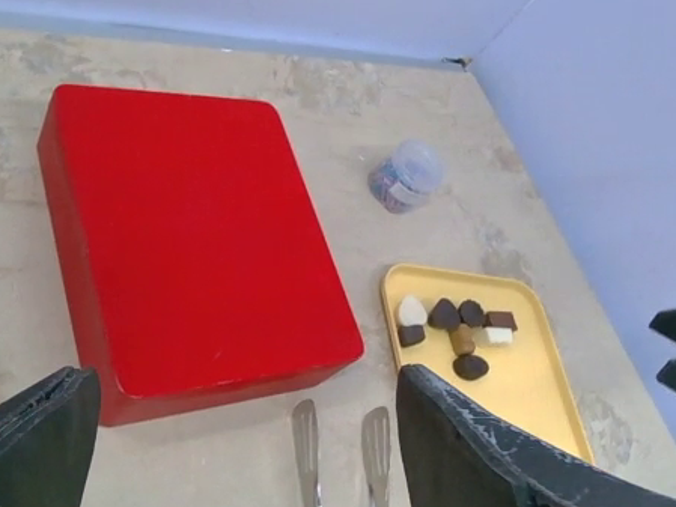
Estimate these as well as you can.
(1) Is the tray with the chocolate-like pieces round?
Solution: No, that tray is rectangular with rounded corners.
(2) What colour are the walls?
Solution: The walls are pale lavender-blue.
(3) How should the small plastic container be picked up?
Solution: Grip it gently around its sides so the plastic isn't squashed.
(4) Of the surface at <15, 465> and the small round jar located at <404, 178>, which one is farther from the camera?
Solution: The small round jar located at <404, 178>.
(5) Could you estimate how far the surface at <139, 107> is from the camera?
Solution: 0.498 m.
